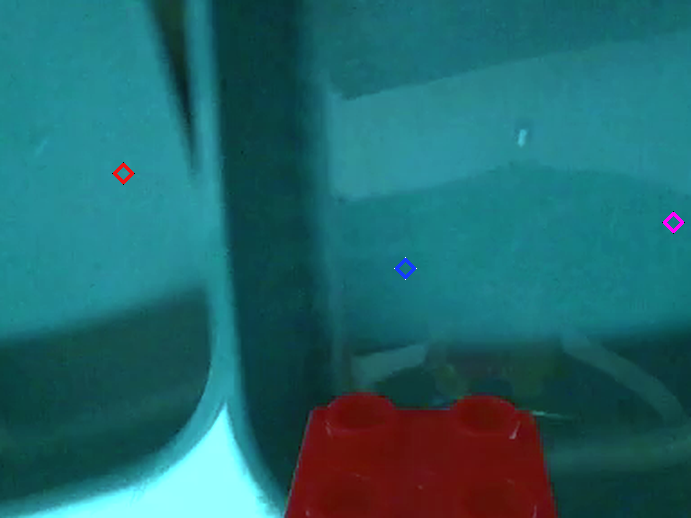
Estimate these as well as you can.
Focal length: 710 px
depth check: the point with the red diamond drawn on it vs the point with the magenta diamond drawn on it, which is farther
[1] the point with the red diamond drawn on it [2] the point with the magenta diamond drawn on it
1

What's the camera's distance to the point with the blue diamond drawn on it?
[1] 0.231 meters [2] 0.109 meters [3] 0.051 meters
1

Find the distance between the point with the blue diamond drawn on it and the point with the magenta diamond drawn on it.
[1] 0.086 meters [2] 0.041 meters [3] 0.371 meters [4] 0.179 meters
1

